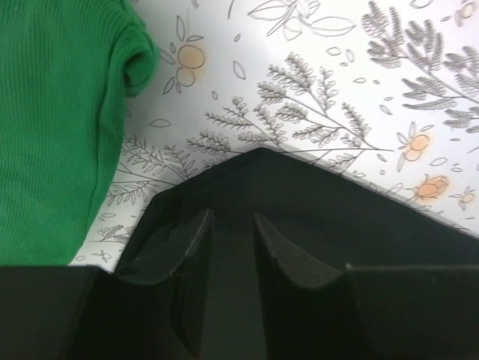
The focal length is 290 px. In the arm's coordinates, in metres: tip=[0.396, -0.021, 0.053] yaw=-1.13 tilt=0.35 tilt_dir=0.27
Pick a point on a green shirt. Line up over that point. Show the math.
Green shirt: pixel (75, 56)
Where the gripper would land: (227, 181)
Gap right in the image: about -0.061 m
Gap up in the image: about 0.076 m
Image right, in the arm's axes = (cos(yaw), sin(yaw)) = (cos(-1.13), sin(-1.13)) = (0.427, -0.904)
Image up, in the arm's axes = (-sin(yaw), cos(yaw)) = (0.904, 0.427)
Move = gap right * image right + gap up * image up = -0.061 * (0.427, -0.904) + 0.076 * (0.904, 0.427) = (0.043, 0.088) m
Goal = tip + move = (0.396, -0.021) + (0.043, 0.088) = (0.439, 0.067) m
Length of the move = sqrt(0.043^2 + 0.088^2) = 0.098 m
Already lined up (within 0.02 m)? 0.098 >= 0.02, so no
